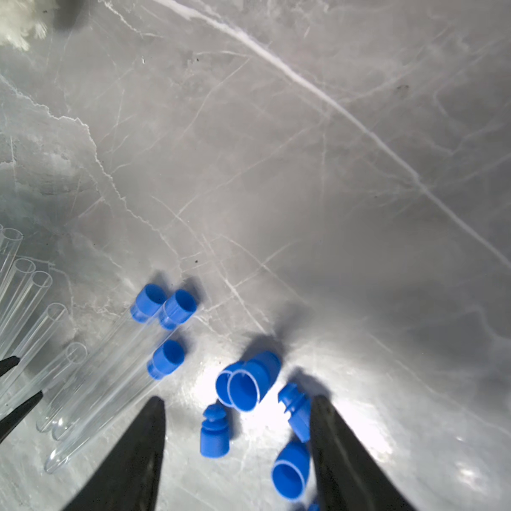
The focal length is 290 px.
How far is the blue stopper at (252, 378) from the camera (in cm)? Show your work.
True span ≈ 2.9 cm
Edge pixels: (233, 405), (272, 352)
Span in the image = sqrt((272 - 233)^2 + (405 - 352)^2) = 66 px
Depth = focal length * true span / span in the image = 290 * 2.9 / 66 = 12.7 cm
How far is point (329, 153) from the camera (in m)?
0.13
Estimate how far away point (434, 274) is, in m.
0.11
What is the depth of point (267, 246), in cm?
14.6
